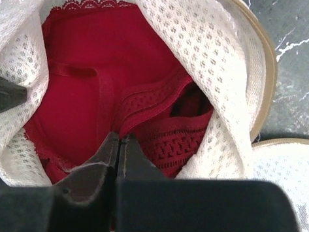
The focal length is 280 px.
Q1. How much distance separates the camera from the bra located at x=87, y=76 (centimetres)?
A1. 17.4 centimetres

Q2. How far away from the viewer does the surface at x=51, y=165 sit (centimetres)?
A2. 16.0 centimetres

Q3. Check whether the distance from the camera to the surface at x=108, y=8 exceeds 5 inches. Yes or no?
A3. yes

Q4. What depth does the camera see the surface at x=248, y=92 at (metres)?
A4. 0.152 metres

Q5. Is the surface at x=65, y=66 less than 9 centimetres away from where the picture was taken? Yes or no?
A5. no

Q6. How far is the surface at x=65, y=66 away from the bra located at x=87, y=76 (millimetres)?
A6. 17 millimetres

